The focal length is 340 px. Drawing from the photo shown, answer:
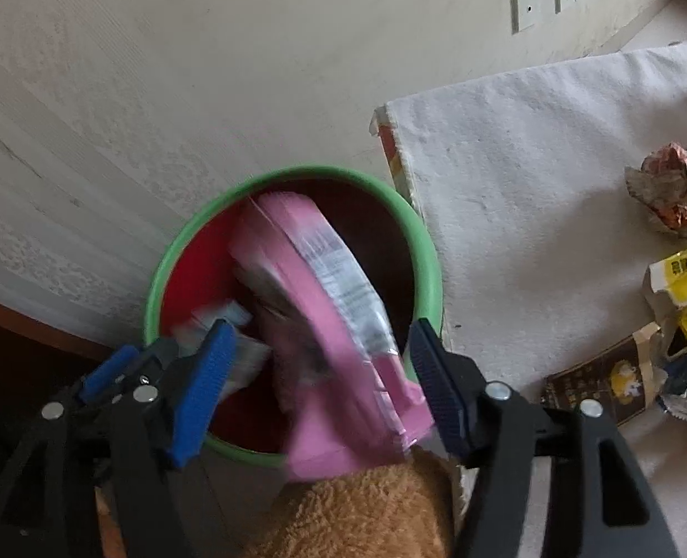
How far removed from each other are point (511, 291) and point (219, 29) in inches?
14.68

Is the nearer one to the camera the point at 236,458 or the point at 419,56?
the point at 236,458

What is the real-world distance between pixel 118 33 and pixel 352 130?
0.361 m

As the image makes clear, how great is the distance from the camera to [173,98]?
311 millimetres

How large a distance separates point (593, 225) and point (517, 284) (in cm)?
7.9

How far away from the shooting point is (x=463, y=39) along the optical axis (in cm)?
43.6

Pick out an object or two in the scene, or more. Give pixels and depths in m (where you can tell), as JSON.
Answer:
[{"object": "white cloth", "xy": [518, 167], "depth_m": 0.236}, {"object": "crumpled paper ball", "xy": [668, 190]}, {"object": "blurred pink packet", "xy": [319, 312]}]

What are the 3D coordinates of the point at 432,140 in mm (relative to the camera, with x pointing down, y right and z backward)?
(-117, 78, -270)

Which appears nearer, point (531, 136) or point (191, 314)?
point (531, 136)

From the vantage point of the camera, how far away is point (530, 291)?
0.205 m

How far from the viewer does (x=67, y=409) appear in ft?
0.205

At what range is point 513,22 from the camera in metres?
0.444

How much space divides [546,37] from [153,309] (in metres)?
0.861

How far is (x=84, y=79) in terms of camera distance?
0.232 metres

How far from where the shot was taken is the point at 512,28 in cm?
45.5

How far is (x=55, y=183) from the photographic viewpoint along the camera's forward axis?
0.296 metres

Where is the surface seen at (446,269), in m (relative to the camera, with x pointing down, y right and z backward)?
(-0.006, 0.071, -0.229)

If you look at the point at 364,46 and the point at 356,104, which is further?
the point at 356,104
